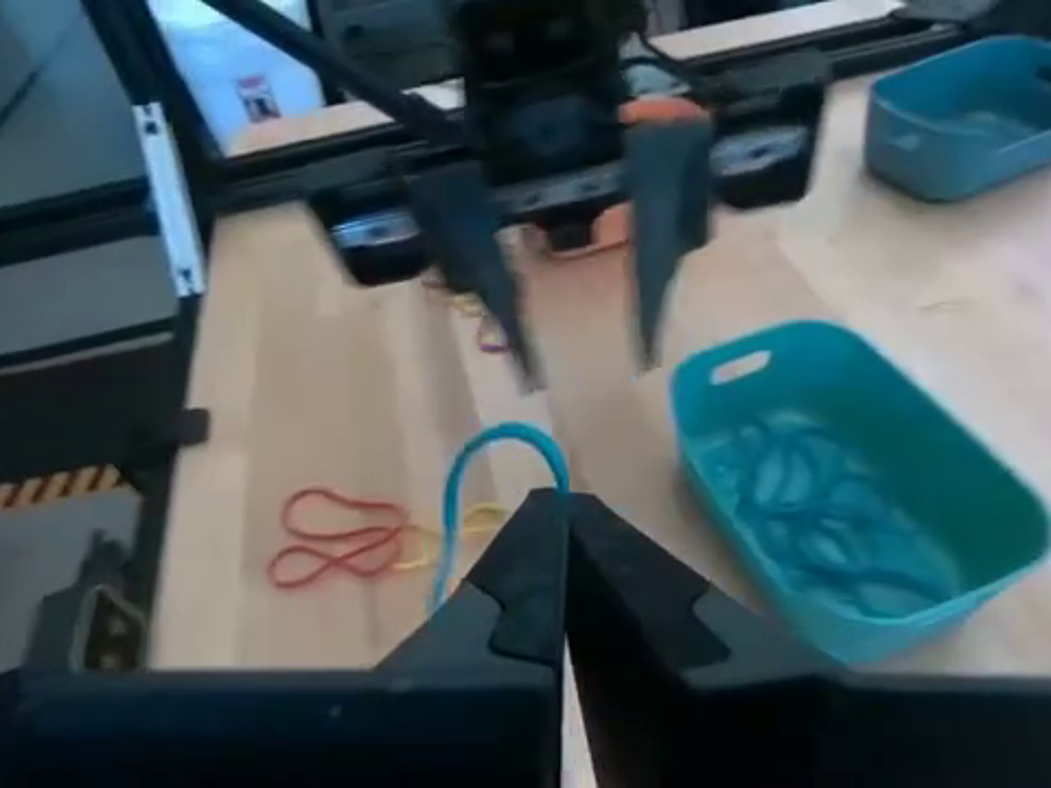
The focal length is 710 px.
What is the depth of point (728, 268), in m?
0.491
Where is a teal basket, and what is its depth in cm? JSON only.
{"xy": [881, 524], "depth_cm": 33.6}
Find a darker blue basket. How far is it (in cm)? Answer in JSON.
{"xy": [984, 110], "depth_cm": 57.3}
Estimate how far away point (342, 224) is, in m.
0.261
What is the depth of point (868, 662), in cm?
29.7
